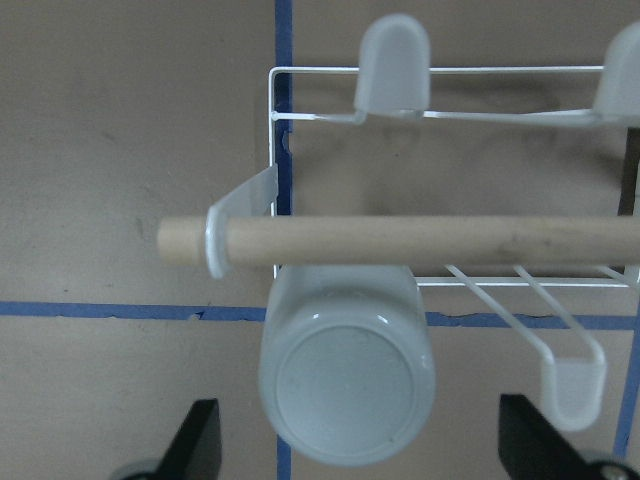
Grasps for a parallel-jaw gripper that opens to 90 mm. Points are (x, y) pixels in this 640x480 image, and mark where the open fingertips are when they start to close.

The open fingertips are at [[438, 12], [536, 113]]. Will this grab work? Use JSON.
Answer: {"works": false, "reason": "slips"}

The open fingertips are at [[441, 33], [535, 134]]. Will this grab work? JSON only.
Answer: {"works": false, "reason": "finger_hits_object"}

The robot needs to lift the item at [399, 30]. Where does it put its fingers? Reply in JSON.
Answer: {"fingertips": [[336, 31], [431, 135]]}

